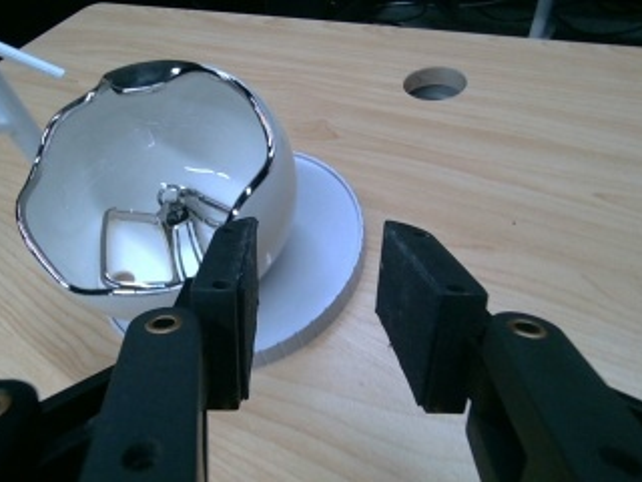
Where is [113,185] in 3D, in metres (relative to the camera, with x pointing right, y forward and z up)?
(-0.123, 0.248, 0.033)

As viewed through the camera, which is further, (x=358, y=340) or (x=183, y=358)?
(x=358, y=340)

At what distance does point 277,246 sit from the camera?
0.686ft

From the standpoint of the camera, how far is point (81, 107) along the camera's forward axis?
0.711ft

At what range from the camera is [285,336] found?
0.219 metres

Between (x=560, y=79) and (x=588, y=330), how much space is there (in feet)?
0.704

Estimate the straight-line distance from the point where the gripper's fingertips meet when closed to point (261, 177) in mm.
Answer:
81

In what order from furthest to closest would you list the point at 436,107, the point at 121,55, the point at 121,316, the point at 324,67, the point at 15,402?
the point at 121,55
the point at 324,67
the point at 436,107
the point at 121,316
the point at 15,402

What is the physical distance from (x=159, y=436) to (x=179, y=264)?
19.7 centimetres

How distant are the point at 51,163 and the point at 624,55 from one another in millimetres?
410

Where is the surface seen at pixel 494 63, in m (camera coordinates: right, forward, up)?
(0.142, 0.370, 0.146)

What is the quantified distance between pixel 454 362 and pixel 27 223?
7.85 inches

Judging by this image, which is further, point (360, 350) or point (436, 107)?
point (436, 107)

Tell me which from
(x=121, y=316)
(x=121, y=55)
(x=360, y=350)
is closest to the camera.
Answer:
(x=121, y=316)

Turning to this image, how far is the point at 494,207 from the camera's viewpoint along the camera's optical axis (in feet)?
0.897

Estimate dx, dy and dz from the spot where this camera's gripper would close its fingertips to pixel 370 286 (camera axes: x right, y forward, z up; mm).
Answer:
(28, 136, -19)

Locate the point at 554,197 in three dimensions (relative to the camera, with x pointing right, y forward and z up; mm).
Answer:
(139, 273, 26)

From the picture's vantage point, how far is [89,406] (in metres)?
0.065

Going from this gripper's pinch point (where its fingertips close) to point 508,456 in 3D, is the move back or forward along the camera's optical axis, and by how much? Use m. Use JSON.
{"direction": "back", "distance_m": 0.044}

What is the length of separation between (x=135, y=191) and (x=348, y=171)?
0.470ft

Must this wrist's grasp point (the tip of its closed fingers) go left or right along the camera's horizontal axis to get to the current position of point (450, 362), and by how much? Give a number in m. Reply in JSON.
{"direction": "right", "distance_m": 0.024}

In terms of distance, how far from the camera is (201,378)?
0.060m

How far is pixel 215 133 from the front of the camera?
9.41 inches

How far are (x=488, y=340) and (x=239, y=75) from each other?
1.309ft

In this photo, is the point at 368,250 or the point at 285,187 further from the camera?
the point at 368,250

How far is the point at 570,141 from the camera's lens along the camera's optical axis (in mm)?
302

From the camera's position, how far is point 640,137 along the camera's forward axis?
0.296m
